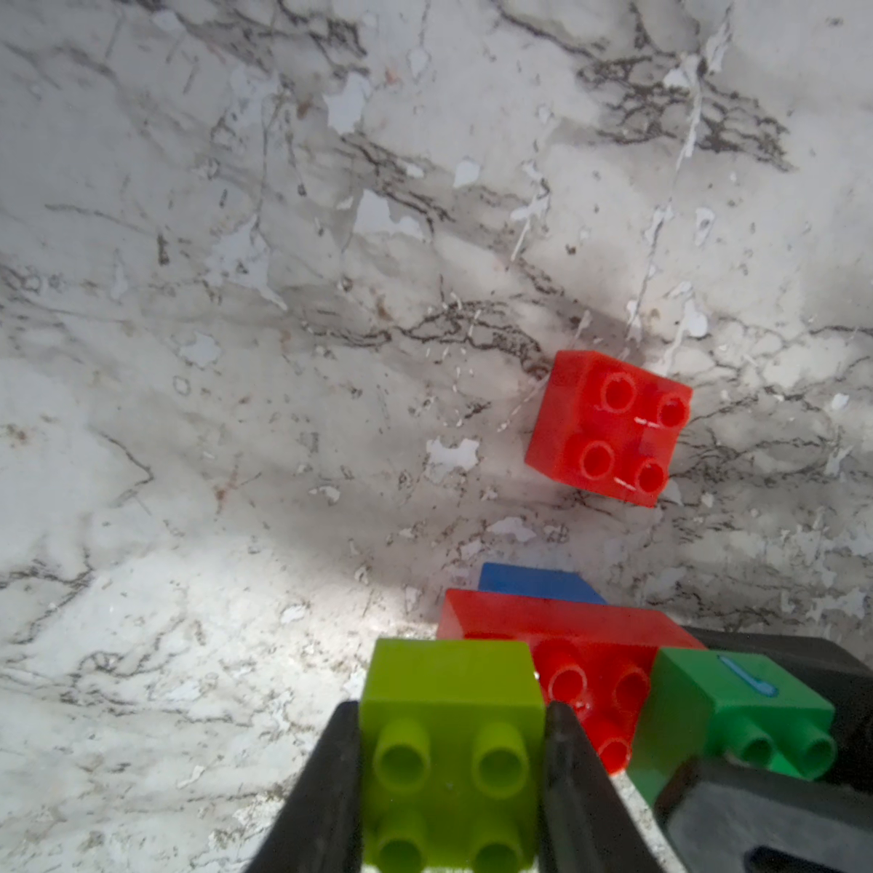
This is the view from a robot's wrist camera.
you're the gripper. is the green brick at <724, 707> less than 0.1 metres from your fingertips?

yes

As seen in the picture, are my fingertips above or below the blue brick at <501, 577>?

below

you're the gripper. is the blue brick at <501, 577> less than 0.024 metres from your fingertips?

no

